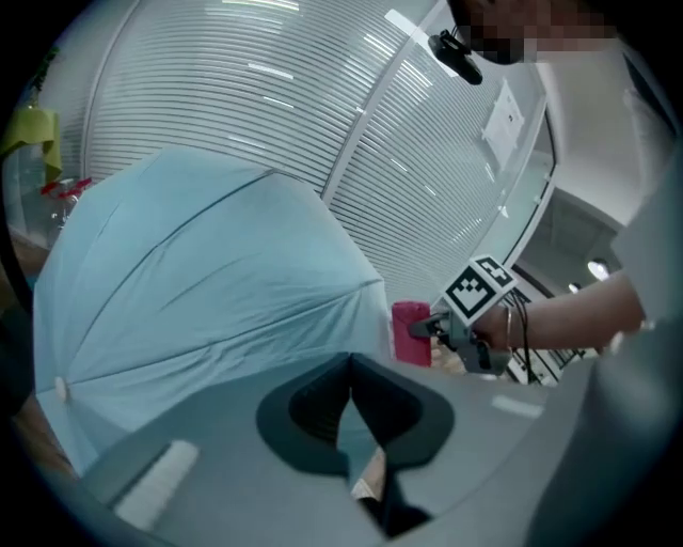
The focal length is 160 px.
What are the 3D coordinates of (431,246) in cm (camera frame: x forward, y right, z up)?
(89.3, 52.7, 16.1)

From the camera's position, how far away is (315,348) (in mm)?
170

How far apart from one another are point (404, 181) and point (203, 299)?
0.760 metres

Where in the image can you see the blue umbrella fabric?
(193, 290)

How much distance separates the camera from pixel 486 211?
34.47 inches

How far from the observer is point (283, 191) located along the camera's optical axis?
23.1 centimetres

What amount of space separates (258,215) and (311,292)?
12.0 cm

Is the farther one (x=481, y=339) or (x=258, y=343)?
(x=481, y=339)

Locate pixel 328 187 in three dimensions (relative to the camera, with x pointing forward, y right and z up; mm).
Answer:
(540, -58, 310)

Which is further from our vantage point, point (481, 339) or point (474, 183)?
point (474, 183)

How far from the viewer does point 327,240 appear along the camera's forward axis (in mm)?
250

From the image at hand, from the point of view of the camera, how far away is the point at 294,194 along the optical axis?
0.820ft

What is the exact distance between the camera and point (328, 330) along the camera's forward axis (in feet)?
0.610

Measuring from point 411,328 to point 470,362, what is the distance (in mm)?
120

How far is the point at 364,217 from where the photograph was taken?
2.191 ft

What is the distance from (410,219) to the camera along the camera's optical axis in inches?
29.16

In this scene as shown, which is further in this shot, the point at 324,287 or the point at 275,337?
the point at 324,287

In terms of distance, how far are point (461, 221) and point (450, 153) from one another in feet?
1.440
